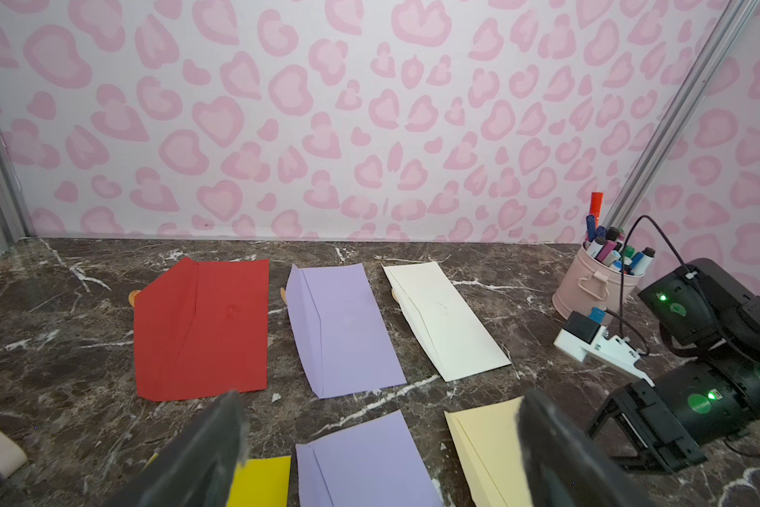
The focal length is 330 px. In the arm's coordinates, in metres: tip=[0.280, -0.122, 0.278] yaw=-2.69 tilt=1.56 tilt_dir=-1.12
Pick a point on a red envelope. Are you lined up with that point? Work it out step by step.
Red envelope: at (200, 312)
Going straight down, the gripper lands: below the image
Offset right in the image ≈ -0.184 m
Offset up in the image ≈ 0.275 m
Image right, in the arm's axes = (cos(yaw), sin(yaw)) = (cos(-2.69), sin(-2.69)) = (-0.900, -0.436)
Image up, in the arm's axes = (-sin(yaw), cos(yaw)) = (0.436, -0.900)
Move = offset right * image right + offset up * image up = -0.184 * (-0.900, -0.436) + 0.275 * (0.436, -0.900) = (0.285, -0.167) m
New position = tip + move = (0.280, -0.122) + (0.285, -0.167) = (0.565, -0.289) m
Distance to move = sqrt(0.285^2 + (-0.167)^2) = 0.330 m
Lined up (within 0.02 m)? 0.330 >= 0.02, so no
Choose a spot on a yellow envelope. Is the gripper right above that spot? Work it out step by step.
Yellow envelope: at (484, 433)
Going straight down, the gripper lands: below the image
Offset right in the image ≈ 0.183 m
Offset up in the image ≈ 0.169 m
Image right, in the arm's axes = (cos(yaw), sin(yaw)) = (cos(-2.69), sin(-2.69)) = (-0.900, -0.436)
Image up, in the arm's axes = (-sin(yaw), cos(yaw)) = (0.436, -0.900)
Move = offset right * image right + offset up * image up = 0.183 * (-0.900, -0.436) + 0.169 * (0.436, -0.900) = (-0.091, -0.232) m
New position = tip + move = (0.280, -0.122) + (-0.091, -0.232) = (0.189, -0.354) m
Distance to move = sqrt((-0.091)^2 + (-0.232)^2) = 0.249 m
Lined up (within 0.02 m)? 0.249 >= 0.02, so no
